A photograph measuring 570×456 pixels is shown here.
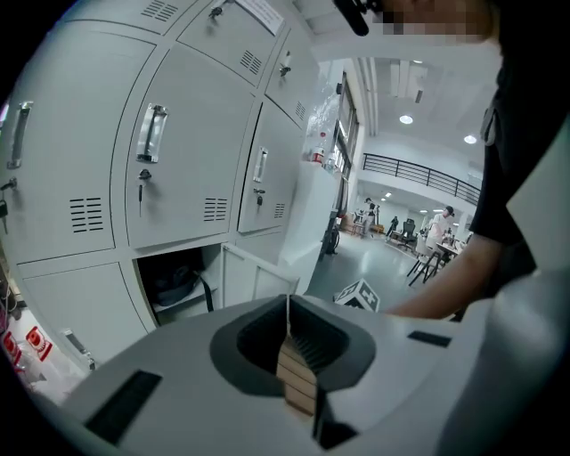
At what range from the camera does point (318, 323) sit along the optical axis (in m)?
0.07

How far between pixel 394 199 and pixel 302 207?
17.475 feet

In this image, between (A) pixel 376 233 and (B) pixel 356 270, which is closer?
(B) pixel 356 270

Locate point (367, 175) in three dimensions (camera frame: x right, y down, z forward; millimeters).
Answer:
(3165, -2048, 4530)

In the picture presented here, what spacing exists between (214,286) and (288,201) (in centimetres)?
47.6

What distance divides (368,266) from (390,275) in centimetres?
45.0

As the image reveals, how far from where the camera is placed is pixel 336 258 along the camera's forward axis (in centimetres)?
230.7

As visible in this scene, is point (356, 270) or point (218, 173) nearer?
point (218, 173)

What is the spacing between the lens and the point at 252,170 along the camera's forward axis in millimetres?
380

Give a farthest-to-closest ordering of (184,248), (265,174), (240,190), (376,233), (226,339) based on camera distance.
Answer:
(376,233)
(265,174)
(240,190)
(184,248)
(226,339)

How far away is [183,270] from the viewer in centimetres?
37.4

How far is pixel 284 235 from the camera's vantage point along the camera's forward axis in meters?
0.69

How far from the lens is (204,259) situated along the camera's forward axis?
499 mm

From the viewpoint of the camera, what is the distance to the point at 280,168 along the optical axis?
49.3 centimetres

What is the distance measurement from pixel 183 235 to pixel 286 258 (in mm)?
512

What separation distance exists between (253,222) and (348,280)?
70.51 inches

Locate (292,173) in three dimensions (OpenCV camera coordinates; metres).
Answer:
(0.032, -0.242, 0.569)

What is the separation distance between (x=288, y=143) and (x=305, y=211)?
0.33 m

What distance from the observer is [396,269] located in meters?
2.24

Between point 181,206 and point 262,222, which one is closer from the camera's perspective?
point 181,206

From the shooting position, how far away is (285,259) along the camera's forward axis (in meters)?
0.69

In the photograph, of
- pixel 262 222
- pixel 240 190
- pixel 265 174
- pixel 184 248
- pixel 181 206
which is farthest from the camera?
pixel 262 222

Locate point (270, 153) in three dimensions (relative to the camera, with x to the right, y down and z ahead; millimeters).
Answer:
(-50, -251, 417)
